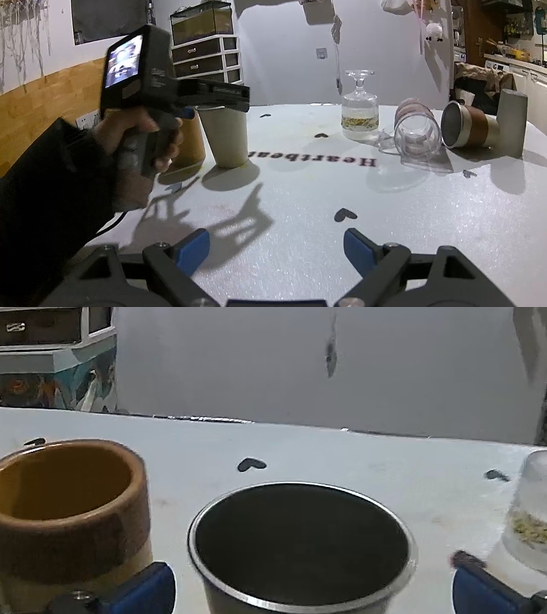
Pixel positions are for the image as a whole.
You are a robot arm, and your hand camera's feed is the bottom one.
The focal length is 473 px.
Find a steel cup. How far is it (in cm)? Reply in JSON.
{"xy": [300, 579], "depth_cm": 20.9}
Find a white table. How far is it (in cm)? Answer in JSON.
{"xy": [410, 478], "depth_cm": 45.0}
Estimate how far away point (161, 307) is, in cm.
106.5
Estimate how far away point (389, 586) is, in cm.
14.7
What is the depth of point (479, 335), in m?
1.064
